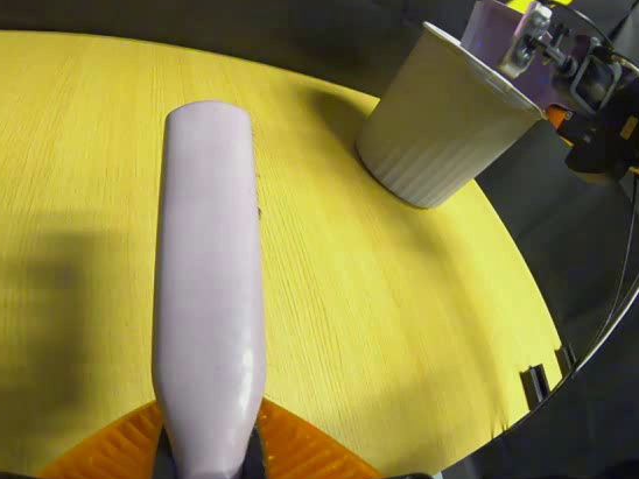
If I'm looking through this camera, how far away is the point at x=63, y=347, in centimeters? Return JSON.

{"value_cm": 20.3}

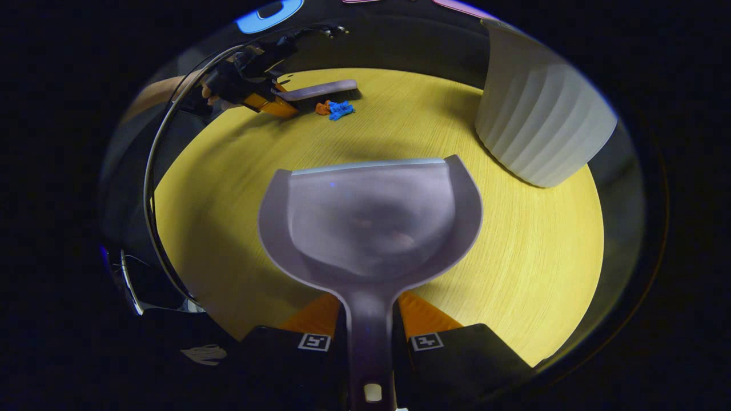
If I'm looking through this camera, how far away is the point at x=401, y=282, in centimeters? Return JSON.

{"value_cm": 13.0}

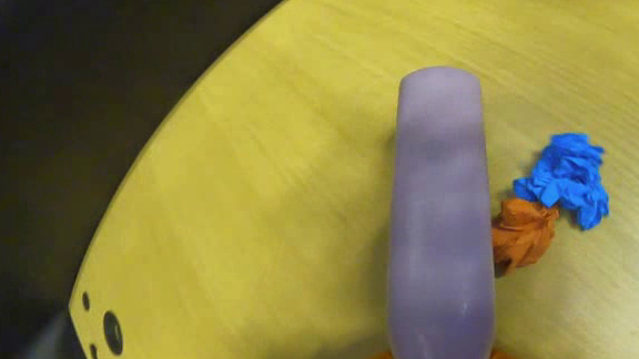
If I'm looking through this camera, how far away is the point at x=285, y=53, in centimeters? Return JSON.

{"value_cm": 28.6}

